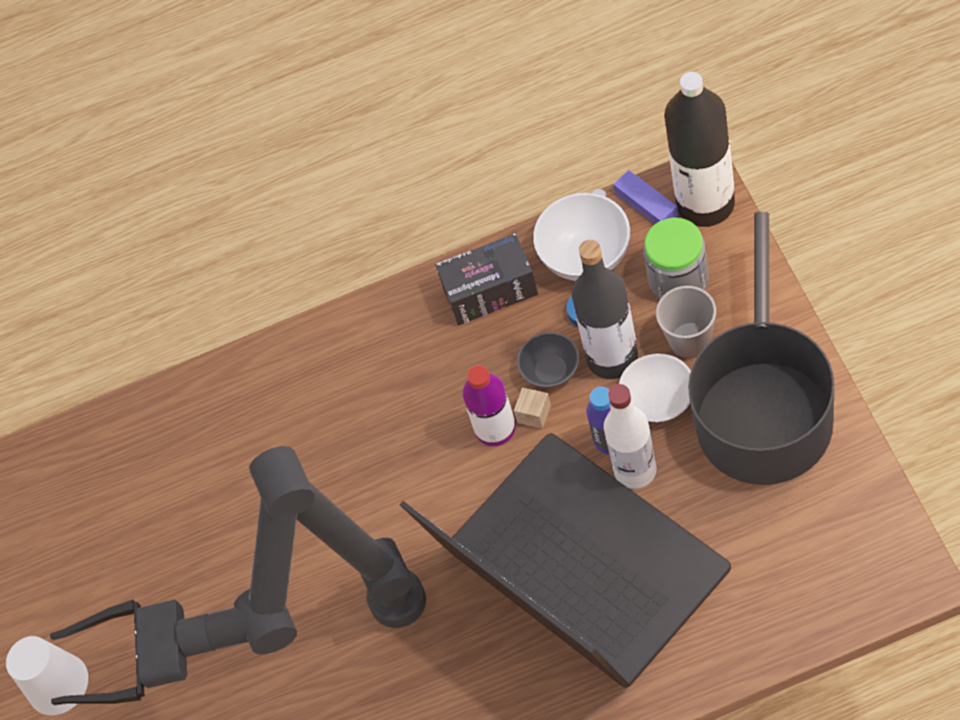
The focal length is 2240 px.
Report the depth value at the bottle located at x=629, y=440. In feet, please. 9.9 feet.
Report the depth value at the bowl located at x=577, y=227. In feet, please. 11.0 feet.
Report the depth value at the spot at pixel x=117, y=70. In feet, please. 14.6 feet.
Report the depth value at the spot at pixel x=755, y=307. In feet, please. 10.3 feet.
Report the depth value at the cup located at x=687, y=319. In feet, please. 10.7 feet.
